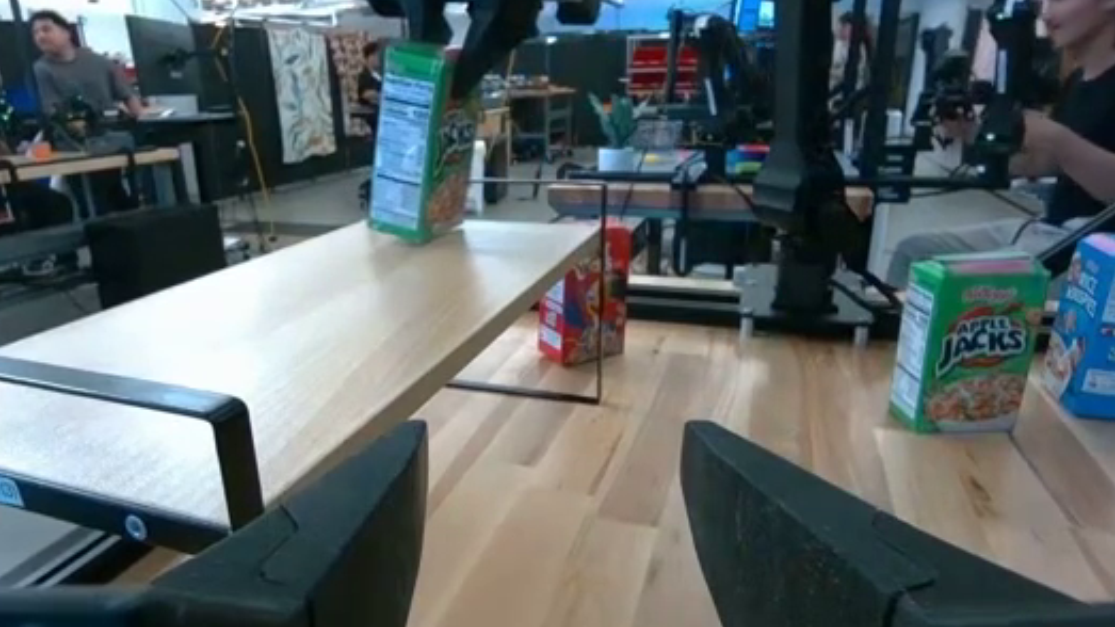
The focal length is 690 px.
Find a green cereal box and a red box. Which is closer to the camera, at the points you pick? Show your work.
Green cereal box: at (977, 293), depth ≈ 46.8 cm
Red box: at (570, 306), depth ≈ 62.9 cm
Compare the depths: 46.8 < 62.9
Closer to the camera: green cereal box
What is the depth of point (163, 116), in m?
3.220
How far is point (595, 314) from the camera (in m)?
0.638
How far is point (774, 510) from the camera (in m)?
0.077
